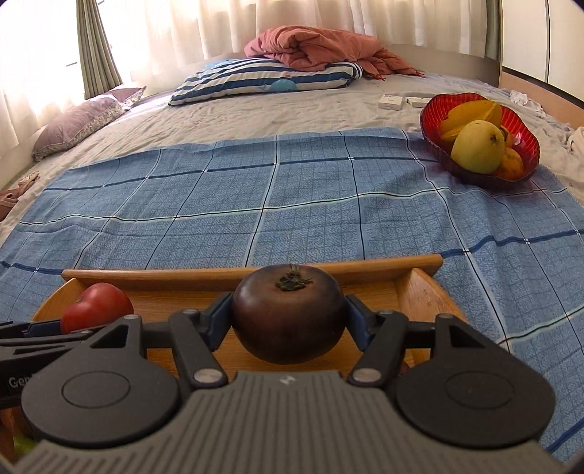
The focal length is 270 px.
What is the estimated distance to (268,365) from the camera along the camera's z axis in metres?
0.156

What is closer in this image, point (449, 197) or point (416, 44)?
point (449, 197)

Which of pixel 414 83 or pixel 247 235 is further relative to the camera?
pixel 414 83

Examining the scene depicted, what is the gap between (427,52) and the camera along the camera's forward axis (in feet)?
3.500

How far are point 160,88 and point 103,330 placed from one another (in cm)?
161.5

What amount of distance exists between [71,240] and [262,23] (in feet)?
4.285

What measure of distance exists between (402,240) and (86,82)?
5.305 ft

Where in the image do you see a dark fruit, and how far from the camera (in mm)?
(288, 314), 108 mm

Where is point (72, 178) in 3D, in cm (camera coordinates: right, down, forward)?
(-46.8, -11.6, 44.2)

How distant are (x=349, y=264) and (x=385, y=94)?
0.667 metres

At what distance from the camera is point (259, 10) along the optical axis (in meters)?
1.005

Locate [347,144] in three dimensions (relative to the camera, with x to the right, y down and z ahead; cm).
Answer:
(9.0, -13.4, 39.8)

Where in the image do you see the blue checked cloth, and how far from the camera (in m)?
(219, 201), 0.319 m

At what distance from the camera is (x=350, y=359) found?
0.157 meters

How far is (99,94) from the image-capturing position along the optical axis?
107.3 centimetres

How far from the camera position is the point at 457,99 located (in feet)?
1.236

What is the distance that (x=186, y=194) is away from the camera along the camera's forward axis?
340mm

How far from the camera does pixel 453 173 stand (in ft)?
1.057
